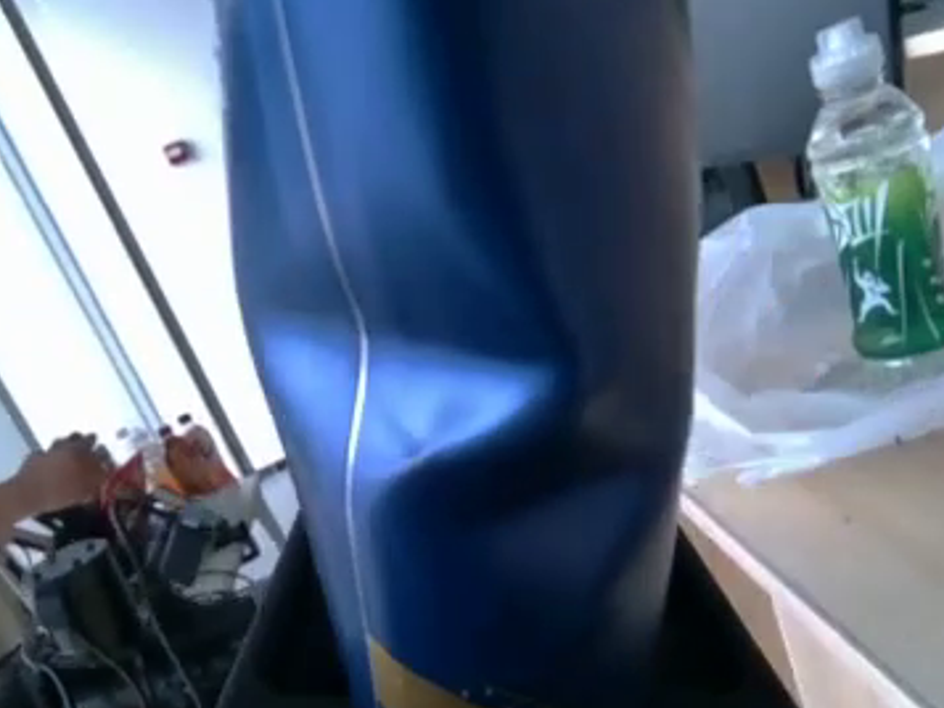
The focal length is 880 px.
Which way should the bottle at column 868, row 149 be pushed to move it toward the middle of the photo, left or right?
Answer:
Left
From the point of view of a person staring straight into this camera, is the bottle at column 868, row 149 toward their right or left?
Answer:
Left
